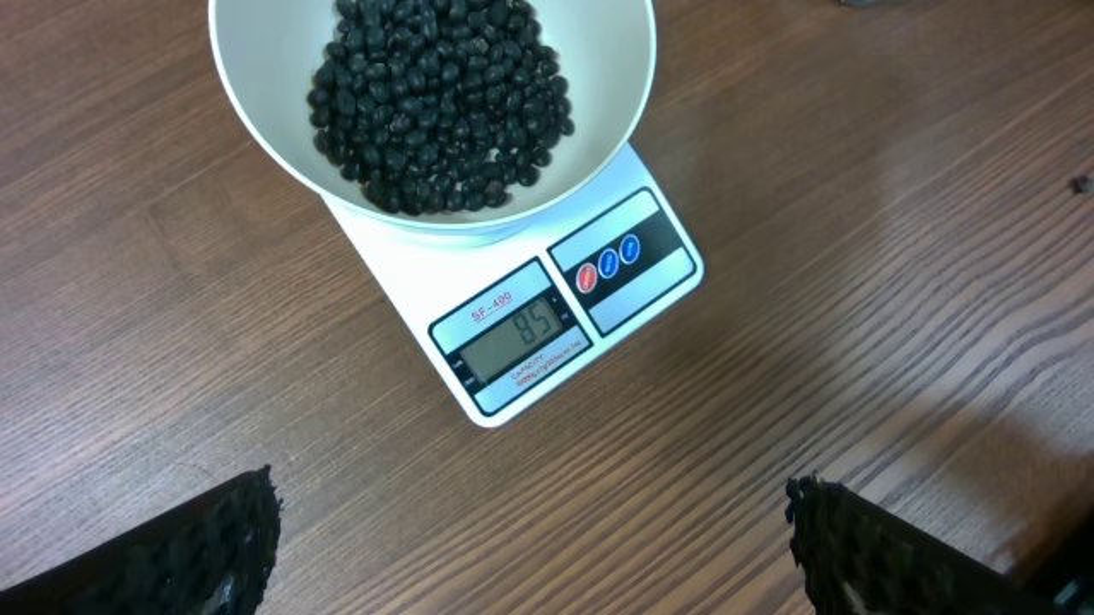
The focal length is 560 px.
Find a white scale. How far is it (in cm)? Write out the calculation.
Location: (518, 306)
Edges: (406, 320), (642, 163)
Apparent size = √((642 − 406)² + (320 − 163)²) = 283 px
True size ≈ 14.9 cm
Distance from the camera = focal length × true size ÷ apparent size = 560 × 14.9 ÷ 283 = 29.5 cm
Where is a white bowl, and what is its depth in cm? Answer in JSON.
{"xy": [270, 35], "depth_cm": 23.0}
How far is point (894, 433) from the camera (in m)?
0.330
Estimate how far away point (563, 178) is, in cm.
25.5
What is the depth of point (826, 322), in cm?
33.2
